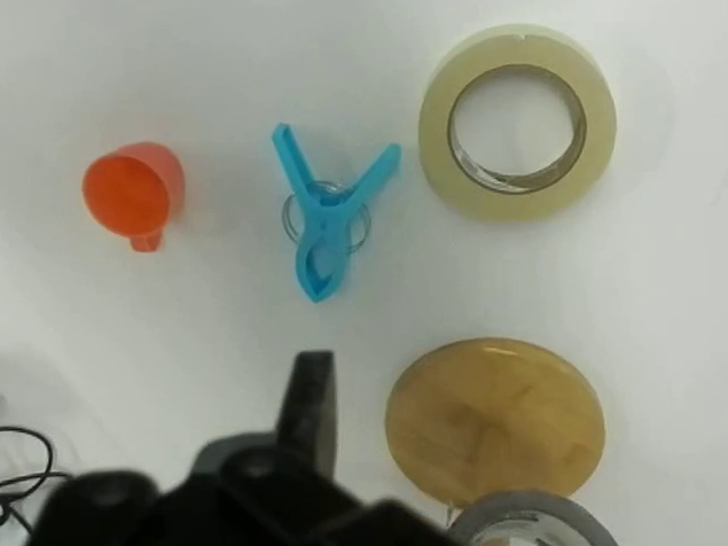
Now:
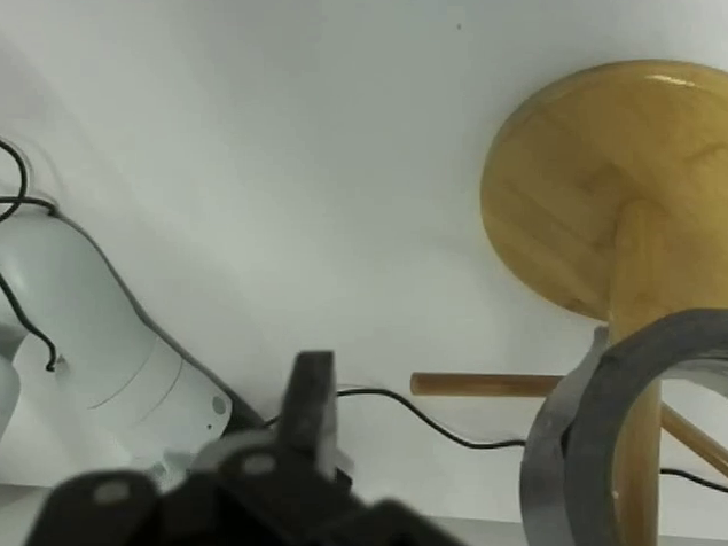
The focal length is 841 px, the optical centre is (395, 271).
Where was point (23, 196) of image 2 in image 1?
[49, 472]
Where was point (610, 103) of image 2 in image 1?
[458, 367]
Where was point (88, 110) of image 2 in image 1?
[105, 403]
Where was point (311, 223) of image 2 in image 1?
hidden
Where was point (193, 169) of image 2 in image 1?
[181, 437]
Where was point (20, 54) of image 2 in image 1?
[57, 370]
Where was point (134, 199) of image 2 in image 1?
[136, 463]
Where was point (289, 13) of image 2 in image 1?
[248, 329]
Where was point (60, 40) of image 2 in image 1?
[87, 358]
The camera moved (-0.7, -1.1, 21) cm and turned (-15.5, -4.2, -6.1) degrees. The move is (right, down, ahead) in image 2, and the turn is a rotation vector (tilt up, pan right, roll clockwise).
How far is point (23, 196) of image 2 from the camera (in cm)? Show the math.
In image 1: (49, 472)
Lens distortion: small
Without the rotation = (49, 472) rotated by (15.5, 4.2, 6.1) degrees = (119, 206)
Disparity in x = 119 - 23 = 96 px
Pixels from centre = 119 - 395 = -276 px
Depth = (focal length * move right - pixels from centre * move ahead) / disparity = (841 * (-0.7) - (-276) * 21) / 96 = (-588.7 - (-5796)) / 96 = 5207.3 / 96 = 54.2 cm
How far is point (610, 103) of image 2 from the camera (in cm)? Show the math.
In image 1: (458, 367)
Lens distortion: small
Without the rotation = (458, 367) rotated by (15.5, 4.2, 6.1) degrees = (523, 148)
Disparity in x = 523 - 610 = -87 px
Pixels from centre = 523 - 395 = 128 px
Depth = (focal length * move right - pixels from centre * move ahead) / disparity = (841 * (-0.7) - 128 * 21) / (-87) = (-588.7 - 2688) / (-87) = -3276.7 / (-87) = 37.7 cm
